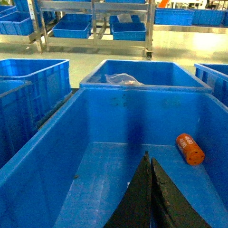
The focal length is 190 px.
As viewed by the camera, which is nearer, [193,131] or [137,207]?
[137,207]

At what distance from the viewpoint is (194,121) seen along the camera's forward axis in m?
0.472

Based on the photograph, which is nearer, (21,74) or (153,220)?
(153,220)

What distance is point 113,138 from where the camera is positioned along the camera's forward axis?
1.692ft

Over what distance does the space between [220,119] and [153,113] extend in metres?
0.159

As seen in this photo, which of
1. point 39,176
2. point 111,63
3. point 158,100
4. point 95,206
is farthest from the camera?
point 111,63

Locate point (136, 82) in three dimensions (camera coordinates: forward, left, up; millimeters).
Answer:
(682, -81, 112)

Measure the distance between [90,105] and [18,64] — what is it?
2.201 ft

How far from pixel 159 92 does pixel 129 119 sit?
10.4 cm

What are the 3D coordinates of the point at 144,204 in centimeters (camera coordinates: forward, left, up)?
(6.3, -1.0, -3.0)

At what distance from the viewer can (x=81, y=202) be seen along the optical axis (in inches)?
13.86

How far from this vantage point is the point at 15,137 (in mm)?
468

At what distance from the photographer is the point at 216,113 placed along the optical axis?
1.261 feet

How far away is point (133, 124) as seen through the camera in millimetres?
497

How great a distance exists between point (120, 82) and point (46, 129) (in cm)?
42.7

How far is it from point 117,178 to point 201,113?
253 mm

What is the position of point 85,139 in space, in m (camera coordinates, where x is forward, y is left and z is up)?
(0.492, 0.071, -0.067)

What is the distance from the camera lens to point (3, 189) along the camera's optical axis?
7.05 inches

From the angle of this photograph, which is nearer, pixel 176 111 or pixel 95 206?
pixel 95 206

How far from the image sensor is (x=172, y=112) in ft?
1.562

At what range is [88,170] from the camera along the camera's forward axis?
43.0 centimetres

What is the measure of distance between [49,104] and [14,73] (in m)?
0.391

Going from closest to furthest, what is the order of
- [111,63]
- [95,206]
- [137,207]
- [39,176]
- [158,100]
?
[137,207] < [39,176] < [95,206] < [158,100] < [111,63]
